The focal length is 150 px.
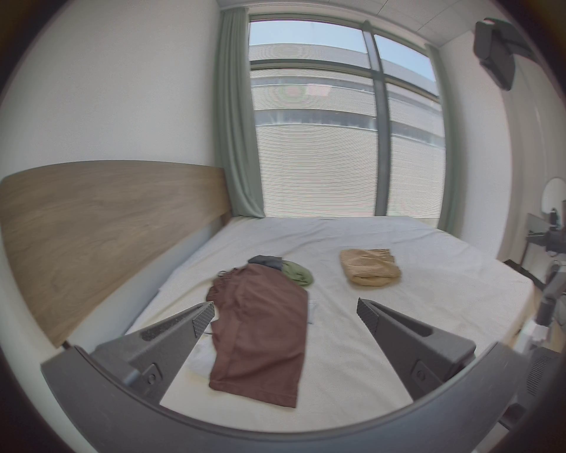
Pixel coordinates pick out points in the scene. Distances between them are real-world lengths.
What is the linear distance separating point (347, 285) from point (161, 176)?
905 mm

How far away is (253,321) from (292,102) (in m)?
1.75

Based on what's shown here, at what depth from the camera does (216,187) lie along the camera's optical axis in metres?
1.15

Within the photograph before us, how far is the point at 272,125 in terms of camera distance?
1321mm

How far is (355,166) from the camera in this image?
4.792ft

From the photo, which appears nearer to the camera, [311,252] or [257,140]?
[311,252]

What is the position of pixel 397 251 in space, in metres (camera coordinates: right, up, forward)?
(0.632, -0.137, 0.719)

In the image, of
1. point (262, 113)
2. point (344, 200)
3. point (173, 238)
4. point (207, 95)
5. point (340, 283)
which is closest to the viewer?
point (340, 283)

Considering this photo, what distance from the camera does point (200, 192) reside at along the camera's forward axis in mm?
909

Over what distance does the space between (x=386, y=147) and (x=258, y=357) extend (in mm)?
1873

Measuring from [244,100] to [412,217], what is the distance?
2076 millimetres

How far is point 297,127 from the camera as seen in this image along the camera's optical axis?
1.33 metres

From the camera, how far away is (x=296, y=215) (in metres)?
1.57

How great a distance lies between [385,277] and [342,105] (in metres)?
1.67

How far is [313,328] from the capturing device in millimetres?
362

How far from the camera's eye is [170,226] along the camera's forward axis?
61.5 cm

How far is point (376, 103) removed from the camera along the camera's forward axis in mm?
1238

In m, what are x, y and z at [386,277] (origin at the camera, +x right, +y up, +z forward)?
(0.400, -0.195, 0.504)

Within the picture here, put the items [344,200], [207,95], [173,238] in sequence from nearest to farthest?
[173,238]
[207,95]
[344,200]

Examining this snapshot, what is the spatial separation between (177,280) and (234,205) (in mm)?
970

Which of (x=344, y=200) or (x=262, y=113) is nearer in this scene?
(x=262, y=113)

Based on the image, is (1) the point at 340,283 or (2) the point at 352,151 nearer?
(1) the point at 340,283

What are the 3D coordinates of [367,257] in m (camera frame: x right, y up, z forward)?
(0.375, -0.133, 0.619)
